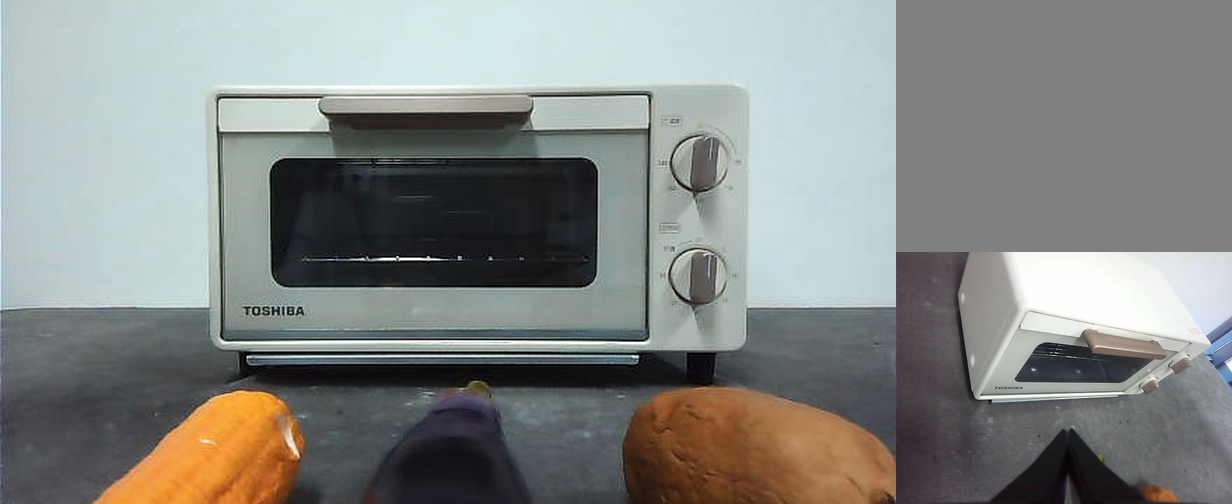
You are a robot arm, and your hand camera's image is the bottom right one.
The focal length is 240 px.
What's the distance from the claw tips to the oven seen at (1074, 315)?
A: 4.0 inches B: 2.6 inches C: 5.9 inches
C: 5.9 inches
